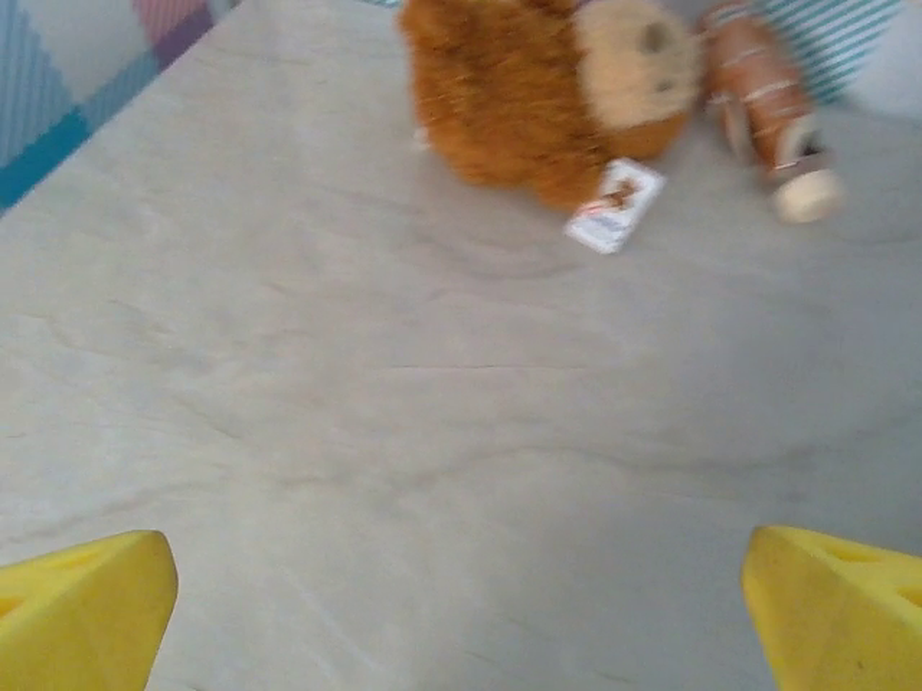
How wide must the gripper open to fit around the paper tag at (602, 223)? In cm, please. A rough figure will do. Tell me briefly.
The paper tag at (602, 223) measures 3 centimetres across.
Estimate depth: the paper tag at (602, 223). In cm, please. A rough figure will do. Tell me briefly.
The paper tag at (602, 223) appears at a camera distance of 34 centimetres.
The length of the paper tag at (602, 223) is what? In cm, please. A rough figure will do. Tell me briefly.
The physical length of the paper tag at (602, 223) comes to roughly 6 centimetres.
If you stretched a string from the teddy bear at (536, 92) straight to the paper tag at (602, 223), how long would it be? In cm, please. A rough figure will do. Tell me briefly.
Between the teddy bear at (536, 92) and the paper tag at (602, 223), the distance is 8 centimetres.
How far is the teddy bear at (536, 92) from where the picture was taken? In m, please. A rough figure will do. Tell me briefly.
The distance from the camera to the teddy bear at (536, 92) is 0.30 metres.
